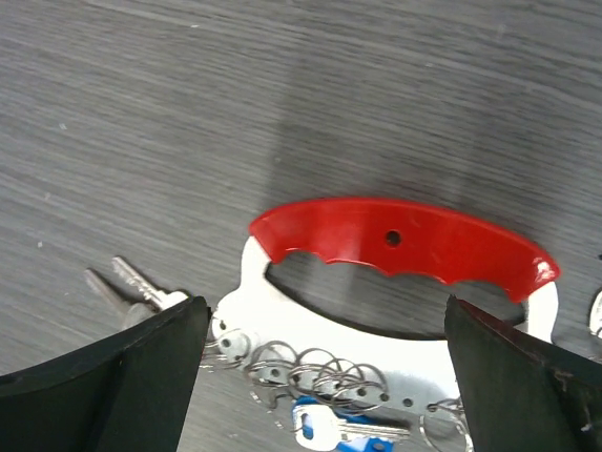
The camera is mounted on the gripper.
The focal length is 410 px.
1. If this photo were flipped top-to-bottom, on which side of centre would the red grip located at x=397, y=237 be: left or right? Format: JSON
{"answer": "right"}
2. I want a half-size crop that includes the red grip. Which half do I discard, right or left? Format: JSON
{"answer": "left"}
